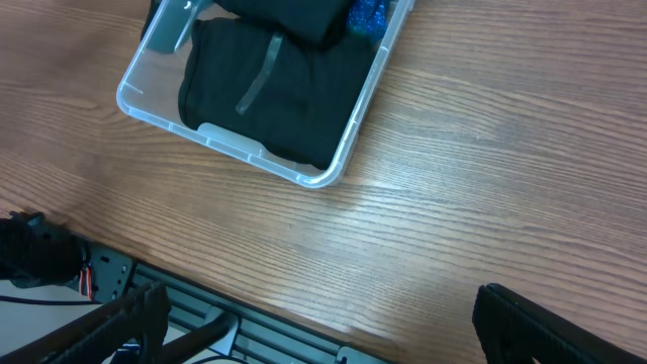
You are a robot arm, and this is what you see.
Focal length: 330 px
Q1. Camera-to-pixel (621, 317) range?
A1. 35.6cm

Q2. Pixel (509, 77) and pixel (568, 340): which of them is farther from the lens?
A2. pixel (509, 77)

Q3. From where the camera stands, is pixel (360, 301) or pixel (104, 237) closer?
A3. pixel (360, 301)

